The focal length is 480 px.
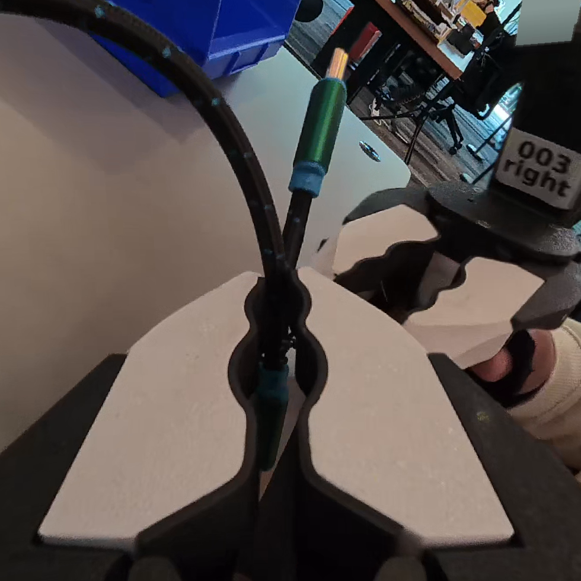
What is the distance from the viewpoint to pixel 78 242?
23.4 cm

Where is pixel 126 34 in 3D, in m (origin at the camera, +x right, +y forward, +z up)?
(-0.031, 0.092, 0.048)

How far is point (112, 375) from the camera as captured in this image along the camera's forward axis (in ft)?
0.288

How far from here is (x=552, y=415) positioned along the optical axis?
12.29 inches

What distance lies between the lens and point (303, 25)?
3788 mm

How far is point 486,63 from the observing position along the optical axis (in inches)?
147.66

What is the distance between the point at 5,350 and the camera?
179 millimetres

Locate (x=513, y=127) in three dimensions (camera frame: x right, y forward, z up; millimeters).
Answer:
(102, 226, 74)

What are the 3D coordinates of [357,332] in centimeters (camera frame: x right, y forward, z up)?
(1.4, 10.1, -0.9)

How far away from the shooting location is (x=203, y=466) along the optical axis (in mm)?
71

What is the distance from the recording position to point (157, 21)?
336 mm

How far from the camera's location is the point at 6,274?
0.654ft
